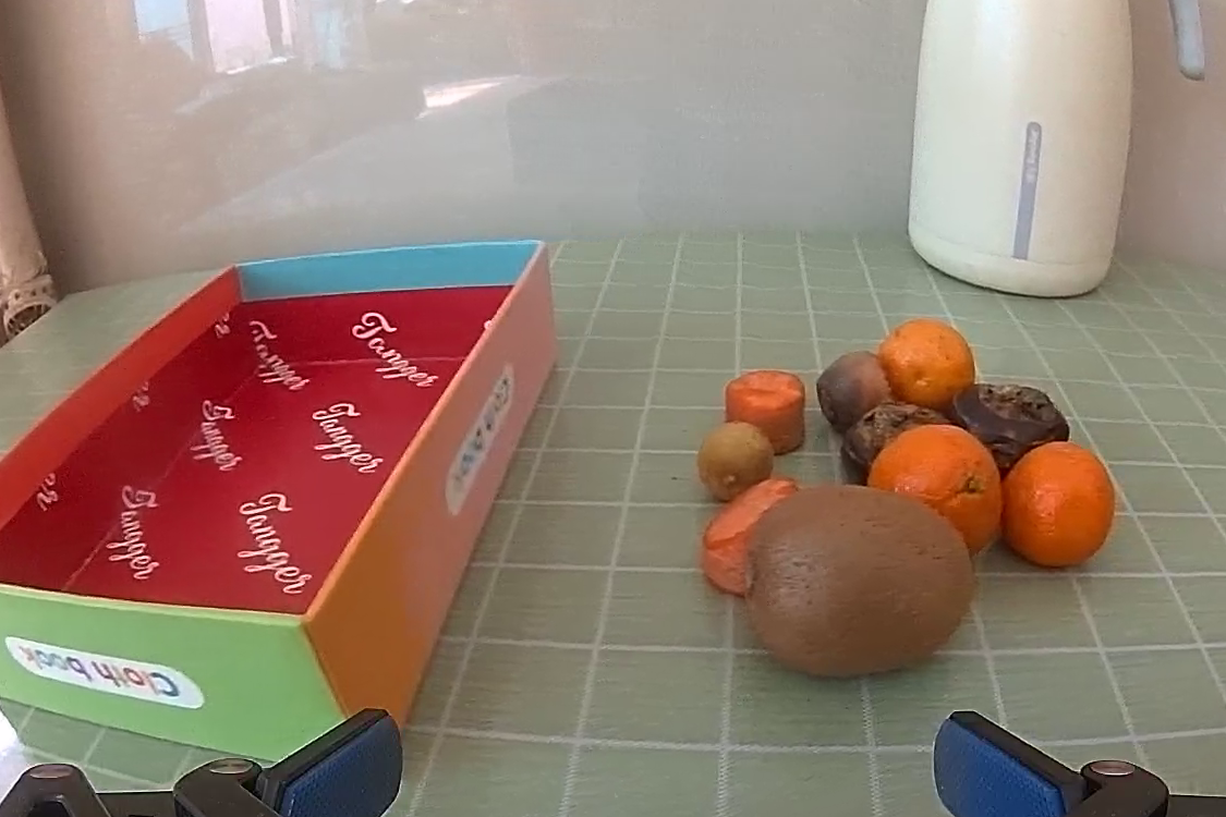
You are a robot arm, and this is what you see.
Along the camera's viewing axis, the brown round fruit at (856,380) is 29.9 centimetres out.
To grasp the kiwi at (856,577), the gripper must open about 6.1 centimetres.
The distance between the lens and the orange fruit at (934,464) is 23.0 centimetres.
